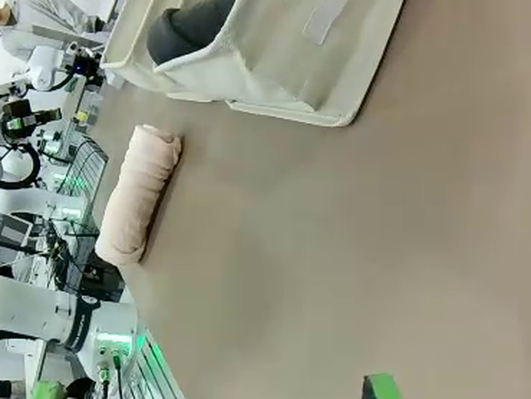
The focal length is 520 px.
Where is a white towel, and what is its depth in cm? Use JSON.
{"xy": [152, 152], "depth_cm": 74.3}
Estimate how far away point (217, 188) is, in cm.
62.9
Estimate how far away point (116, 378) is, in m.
1.218
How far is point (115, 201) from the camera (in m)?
0.775
